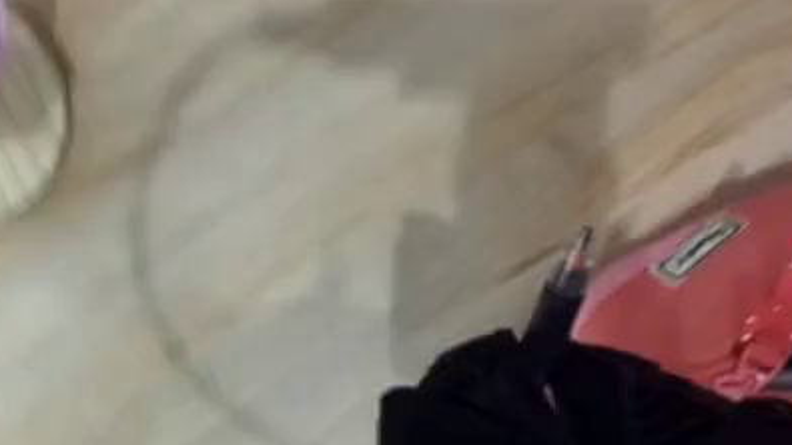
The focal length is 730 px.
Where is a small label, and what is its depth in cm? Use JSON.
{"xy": [720, 231], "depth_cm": 29.2}
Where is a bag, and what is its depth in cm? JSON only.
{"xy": [716, 301], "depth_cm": 26.2}
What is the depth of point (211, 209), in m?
0.345
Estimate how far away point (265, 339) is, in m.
0.355
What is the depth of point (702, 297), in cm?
26.8
